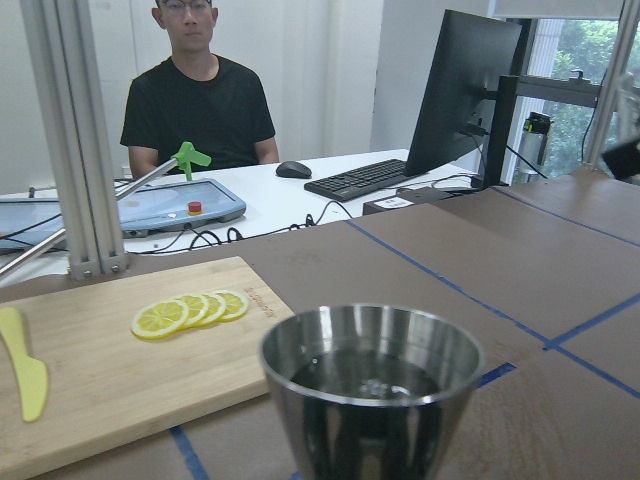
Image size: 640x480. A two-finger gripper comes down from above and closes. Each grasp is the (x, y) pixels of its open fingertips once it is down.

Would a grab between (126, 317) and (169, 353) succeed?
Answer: No

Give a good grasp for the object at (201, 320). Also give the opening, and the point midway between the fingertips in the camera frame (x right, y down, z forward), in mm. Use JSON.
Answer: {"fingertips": [[159, 298], [197, 339]], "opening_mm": 90, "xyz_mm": [-152, 79, 493]}

